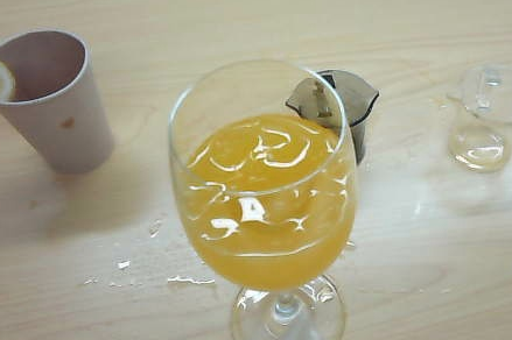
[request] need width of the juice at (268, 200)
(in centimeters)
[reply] 7.3
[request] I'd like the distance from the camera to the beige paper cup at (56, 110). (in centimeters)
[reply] 35.8
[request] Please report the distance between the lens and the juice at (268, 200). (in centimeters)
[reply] 20.2
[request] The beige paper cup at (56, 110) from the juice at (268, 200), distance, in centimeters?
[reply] 22.5
